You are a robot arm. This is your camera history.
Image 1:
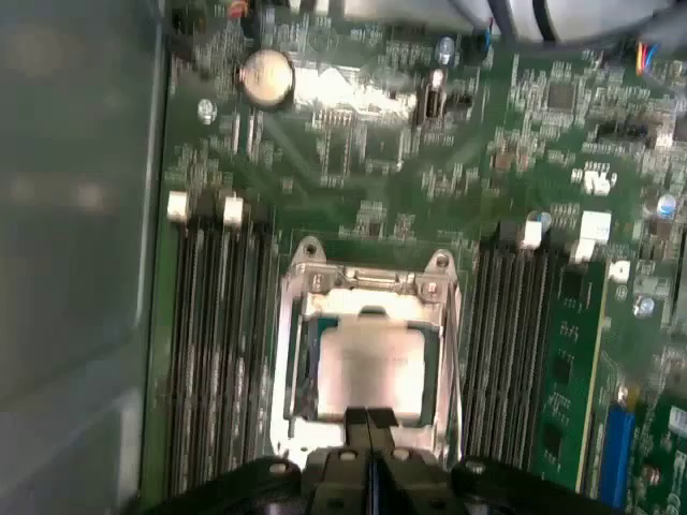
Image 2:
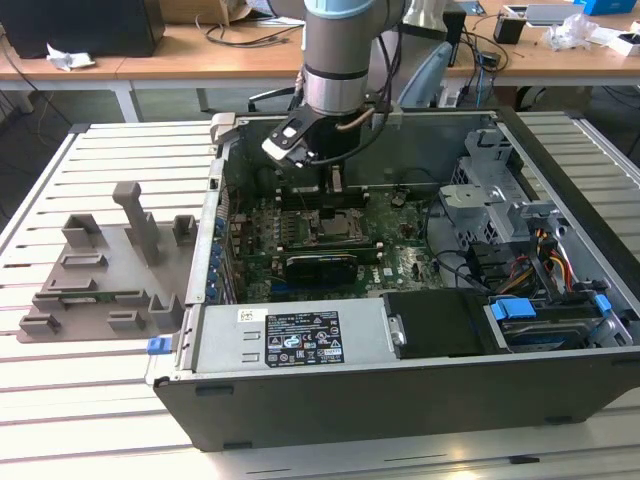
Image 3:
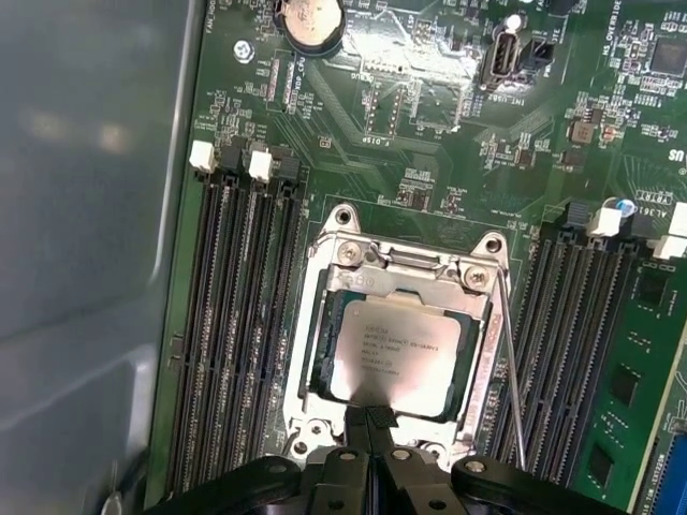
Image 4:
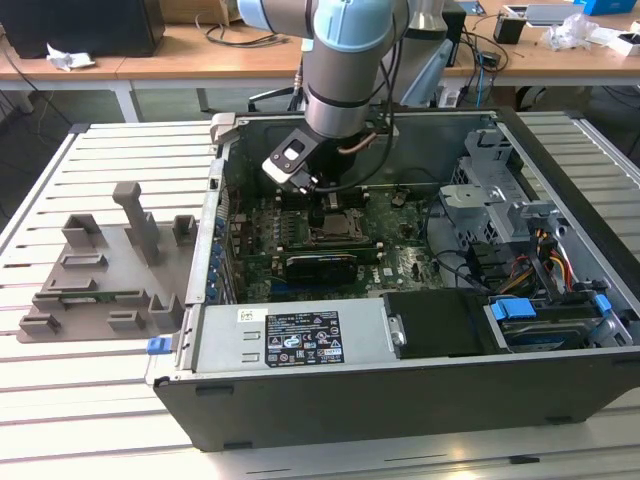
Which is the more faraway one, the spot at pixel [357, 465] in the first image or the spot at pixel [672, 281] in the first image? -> The spot at pixel [672, 281] in the first image
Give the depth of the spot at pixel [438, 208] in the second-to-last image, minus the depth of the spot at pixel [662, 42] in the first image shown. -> -1.8 inches
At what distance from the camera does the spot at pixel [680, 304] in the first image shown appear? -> 8.1 inches
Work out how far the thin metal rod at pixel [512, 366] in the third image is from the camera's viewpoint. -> 6.4 inches
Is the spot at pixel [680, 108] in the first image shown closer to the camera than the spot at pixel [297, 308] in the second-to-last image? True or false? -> False
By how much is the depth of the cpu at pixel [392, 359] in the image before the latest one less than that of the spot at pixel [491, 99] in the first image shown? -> 1.7 inches
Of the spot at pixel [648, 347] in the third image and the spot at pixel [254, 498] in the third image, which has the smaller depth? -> The spot at pixel [254, 498] in the third image
